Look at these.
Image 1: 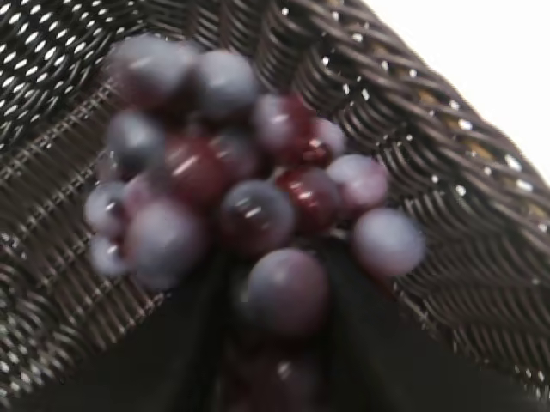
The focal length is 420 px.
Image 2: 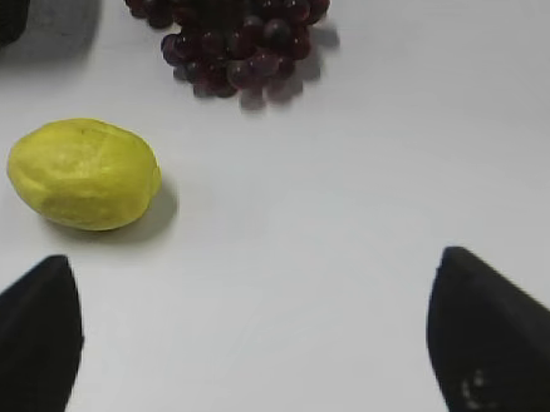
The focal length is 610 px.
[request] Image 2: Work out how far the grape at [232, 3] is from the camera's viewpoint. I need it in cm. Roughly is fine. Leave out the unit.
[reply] 42
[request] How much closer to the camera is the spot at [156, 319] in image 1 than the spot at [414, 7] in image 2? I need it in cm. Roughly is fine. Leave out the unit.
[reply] 39
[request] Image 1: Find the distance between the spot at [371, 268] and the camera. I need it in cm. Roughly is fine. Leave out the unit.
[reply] 10
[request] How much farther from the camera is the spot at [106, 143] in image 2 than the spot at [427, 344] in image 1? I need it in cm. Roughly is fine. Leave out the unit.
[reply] 27
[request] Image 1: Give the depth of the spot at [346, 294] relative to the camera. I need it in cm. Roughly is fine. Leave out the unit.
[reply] 9
